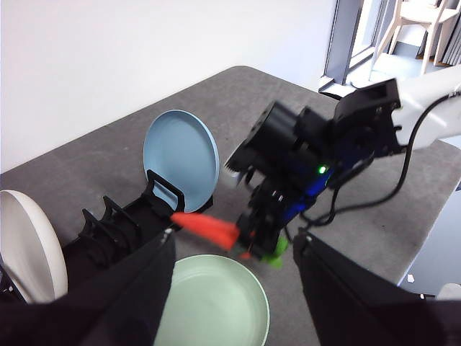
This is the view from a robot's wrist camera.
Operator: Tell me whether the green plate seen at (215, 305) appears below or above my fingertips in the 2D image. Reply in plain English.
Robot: In the 2D image, the green plate seen at (215, 305) is below the fingertips.
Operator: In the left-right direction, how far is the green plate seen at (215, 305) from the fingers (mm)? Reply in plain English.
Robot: The off-center distance of the green plate seen at (215, 305) from the gripper centerline is 32 mm to the left.
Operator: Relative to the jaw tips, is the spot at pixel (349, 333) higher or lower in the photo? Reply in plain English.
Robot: The spot at pixel (349, 333) is lower in the photo.
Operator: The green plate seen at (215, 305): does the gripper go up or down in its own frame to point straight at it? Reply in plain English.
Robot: In the tool frame, the vertical direction toward the green plate seen at (215, 305) is down.
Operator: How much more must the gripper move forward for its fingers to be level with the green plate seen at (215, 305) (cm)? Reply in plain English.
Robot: The fingertips would draw level with the green plate seen at (215, 305) after a forward move of 30 cm.
